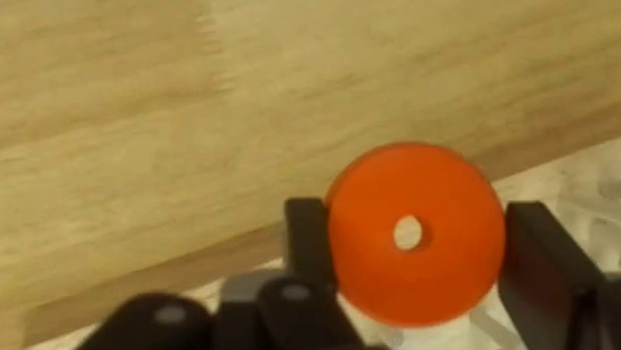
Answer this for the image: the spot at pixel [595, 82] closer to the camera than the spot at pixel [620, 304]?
no

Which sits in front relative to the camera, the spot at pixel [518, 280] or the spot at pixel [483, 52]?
the spot at pixel [518, 280]

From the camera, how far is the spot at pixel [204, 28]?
10.4 inches

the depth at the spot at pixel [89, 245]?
10.4 inches

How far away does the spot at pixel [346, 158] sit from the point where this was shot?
10.9 inches

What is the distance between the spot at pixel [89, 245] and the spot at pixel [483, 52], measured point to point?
5.7 inches

